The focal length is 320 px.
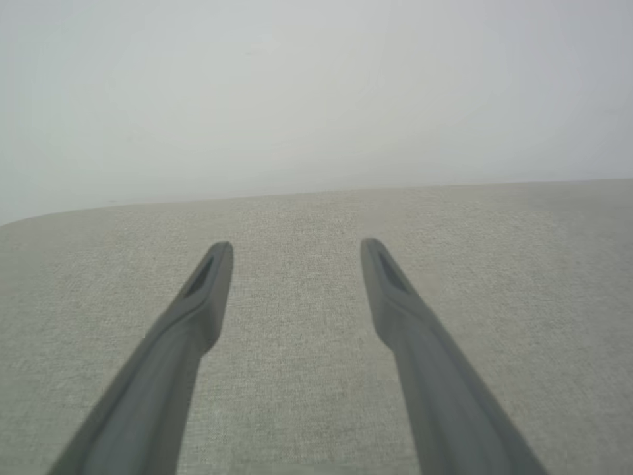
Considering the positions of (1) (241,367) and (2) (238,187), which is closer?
(1) (241,367)

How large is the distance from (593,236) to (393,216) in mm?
194

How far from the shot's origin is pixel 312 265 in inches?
11.15

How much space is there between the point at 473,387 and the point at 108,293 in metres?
0.280

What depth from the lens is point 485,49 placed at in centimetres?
49.2

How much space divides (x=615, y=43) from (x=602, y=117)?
0.410 feet

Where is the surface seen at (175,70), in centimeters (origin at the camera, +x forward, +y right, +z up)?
(47.5, -21.4, 25.4)

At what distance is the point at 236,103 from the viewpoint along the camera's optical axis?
50.8cm

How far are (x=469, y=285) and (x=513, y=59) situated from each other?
45.2 centimetres

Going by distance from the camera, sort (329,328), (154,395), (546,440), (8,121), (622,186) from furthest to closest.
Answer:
(8,121)
(622,186)
(329,328)
(546,440)
(154,395)

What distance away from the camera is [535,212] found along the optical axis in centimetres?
35.7

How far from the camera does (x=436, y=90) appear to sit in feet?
1.707

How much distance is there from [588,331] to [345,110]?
0.437m

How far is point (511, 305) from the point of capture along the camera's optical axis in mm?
239

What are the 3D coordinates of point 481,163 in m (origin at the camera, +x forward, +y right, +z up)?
(0.599, 0.307, 0.138)

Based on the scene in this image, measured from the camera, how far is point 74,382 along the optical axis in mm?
193

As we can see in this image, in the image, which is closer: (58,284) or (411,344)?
(411,344)

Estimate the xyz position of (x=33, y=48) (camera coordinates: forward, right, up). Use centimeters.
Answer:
(43.9, -41.5, 27.7)

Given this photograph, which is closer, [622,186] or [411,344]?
[411,344]

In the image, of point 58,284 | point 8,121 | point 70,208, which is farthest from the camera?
point 70,208

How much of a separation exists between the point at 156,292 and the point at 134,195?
0.403 meters

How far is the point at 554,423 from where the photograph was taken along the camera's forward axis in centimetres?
17.2

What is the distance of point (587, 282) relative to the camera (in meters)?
0.257
